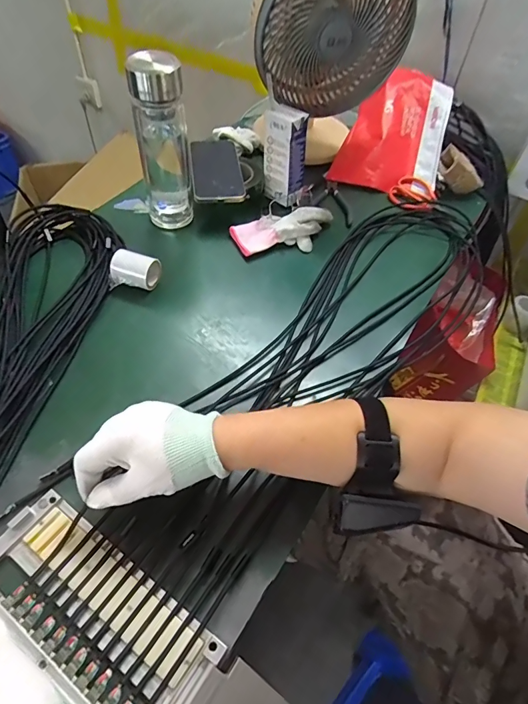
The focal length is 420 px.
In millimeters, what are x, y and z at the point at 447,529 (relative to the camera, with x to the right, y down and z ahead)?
(160, 154, 363)

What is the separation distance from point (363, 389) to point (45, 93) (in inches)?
64.87

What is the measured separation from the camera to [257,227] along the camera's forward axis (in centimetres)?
62.0

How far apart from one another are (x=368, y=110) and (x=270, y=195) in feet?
0.858

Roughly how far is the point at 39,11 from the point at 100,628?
169.3cm

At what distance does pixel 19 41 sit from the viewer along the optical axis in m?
1.396

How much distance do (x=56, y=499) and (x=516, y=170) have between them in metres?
0.814

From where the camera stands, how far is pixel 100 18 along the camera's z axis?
131.5cm

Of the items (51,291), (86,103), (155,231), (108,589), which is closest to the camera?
(108,589)

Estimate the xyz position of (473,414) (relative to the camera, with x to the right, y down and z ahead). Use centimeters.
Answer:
(17.6, 5.2, 34.9)

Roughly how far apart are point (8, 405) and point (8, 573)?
0.161 meters

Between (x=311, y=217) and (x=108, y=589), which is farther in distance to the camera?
(x=311, y=217)

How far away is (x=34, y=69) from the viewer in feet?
4.728

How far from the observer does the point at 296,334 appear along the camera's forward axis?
0.522 m

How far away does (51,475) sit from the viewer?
0.389 meters

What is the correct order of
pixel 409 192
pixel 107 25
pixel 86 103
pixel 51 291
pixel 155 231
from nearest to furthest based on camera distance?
pixel 51 291, pixel 155 231, pixel 409 192, pixel 107 25, pixel 86 103

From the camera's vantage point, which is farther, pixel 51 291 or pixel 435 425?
pixel 51 291

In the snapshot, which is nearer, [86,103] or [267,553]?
[267,553]

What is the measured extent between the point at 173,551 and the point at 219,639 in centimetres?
7.5

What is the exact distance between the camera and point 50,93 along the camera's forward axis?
4.805 feet

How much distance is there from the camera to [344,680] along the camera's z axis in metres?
0.853

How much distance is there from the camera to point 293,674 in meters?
0.838

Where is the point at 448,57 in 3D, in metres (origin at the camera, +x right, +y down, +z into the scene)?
(0.389, -0.622, 0.879)
